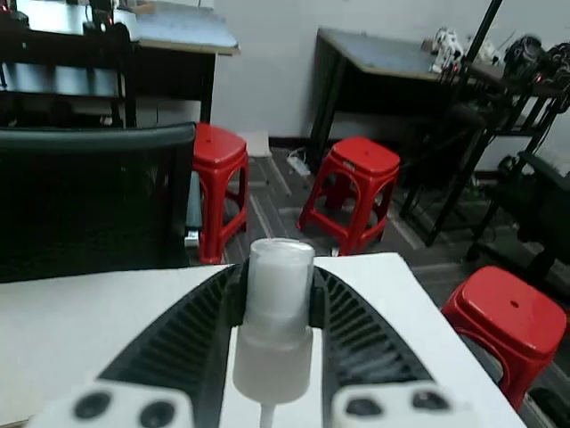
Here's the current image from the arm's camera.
Operator: how far away is the spot at <411, 209> from the spot at <214, 201>
Give it in metres. No need to be exact.
Robot: 1.2 meters
Operator: How far away from the viewer does the spot at <411, 209> sit in metres? No need to be exact.
Robot: 2.2 meters
Operator: Of the two, the spot at <481, 100> and the spot at <421, 209>, which is closest to the camera?
Robot: the spot at <481, 100>
Operator: how far is it the spot at <175, 62> to the spot at <143, 275>
Give it in metres. No need to be exact.
Robot: 1.2 meters
